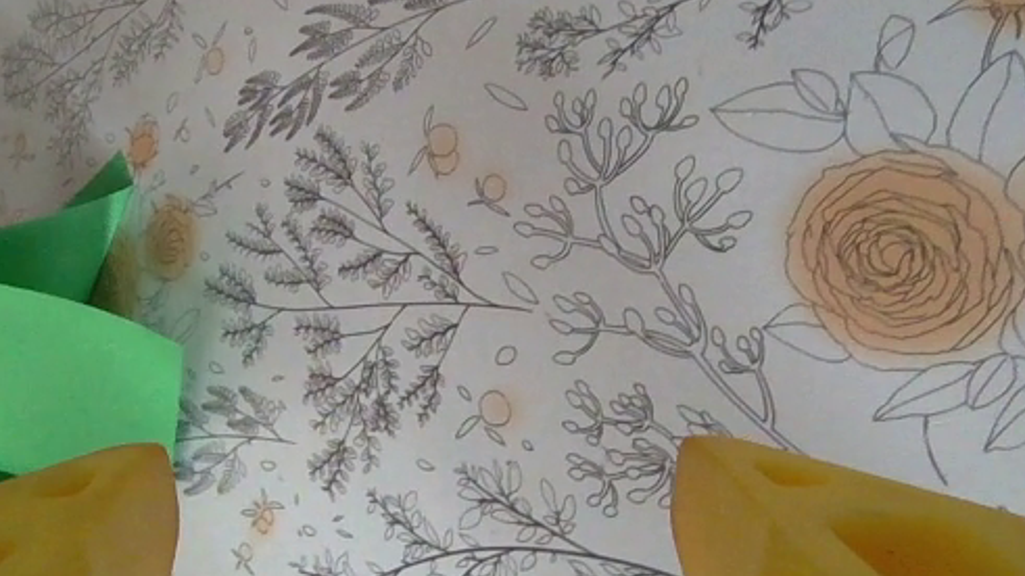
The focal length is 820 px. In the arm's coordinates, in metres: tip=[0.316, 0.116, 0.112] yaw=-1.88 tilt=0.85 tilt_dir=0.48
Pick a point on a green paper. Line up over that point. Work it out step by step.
Green paper: pixel (40, 380)
Going straight down, the gripper lands at: (717, 378)
Error right in the image: about -0.209 m
Error up in the image: about -0.011 m
Image right, in the arm's axes = (cos(yaw), sin(yaw)) = (cos(-1.88), sin(-1.88)) = (-0.304, -0.953)
Image up, in the arm's axes = (-sin(yaw), cos(yaw)) = (0.953, -0.304)
Move = error right * image right + error up * image up = -0.209 * (-0.304, -0.953) + (-0.011) * (0.953, -0.304) = (0.053, 0.203) m
Target = tip + move = (0.316, 0.116) + (0.053, 0.203) = (0.369, 0.319) m
Distance to move = sqrt(0.053^2 + 0.203^2) = 0.210 m
Lined up before the move (within 0.02 m)? 0.210 >= 0.02, so no
